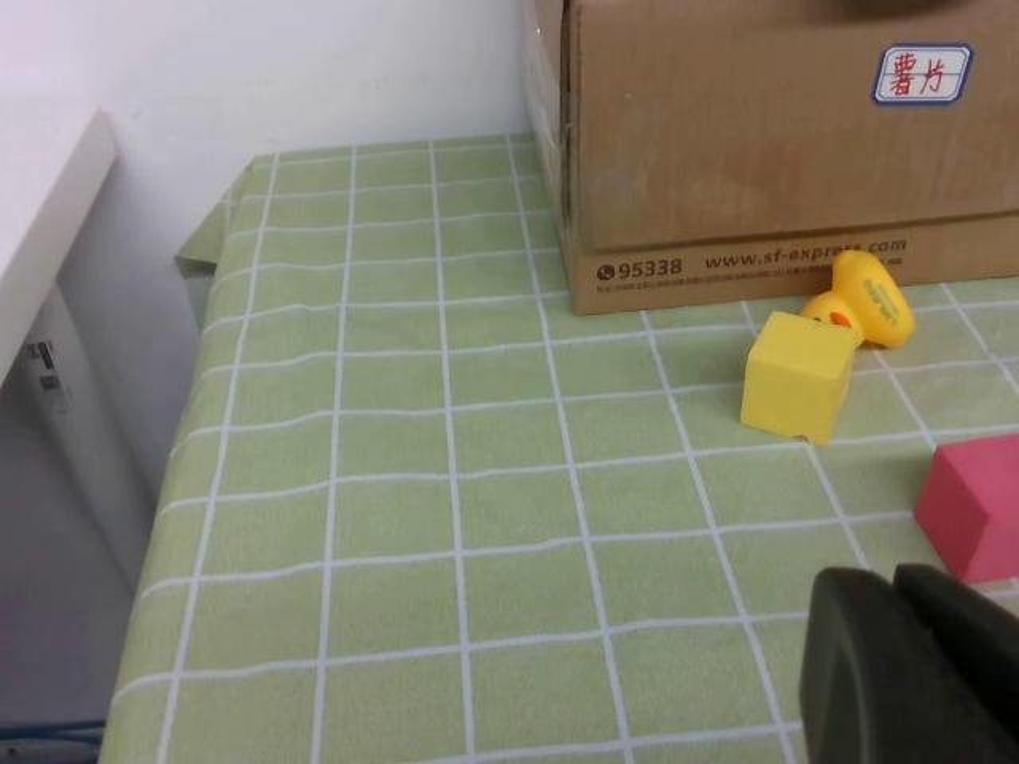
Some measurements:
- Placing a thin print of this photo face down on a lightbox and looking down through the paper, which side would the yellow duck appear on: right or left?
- Left.
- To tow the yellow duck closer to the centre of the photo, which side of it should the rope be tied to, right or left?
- Left.
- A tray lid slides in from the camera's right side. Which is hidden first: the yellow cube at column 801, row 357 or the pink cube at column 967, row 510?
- The pink cube.
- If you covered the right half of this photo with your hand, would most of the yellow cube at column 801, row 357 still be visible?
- No.
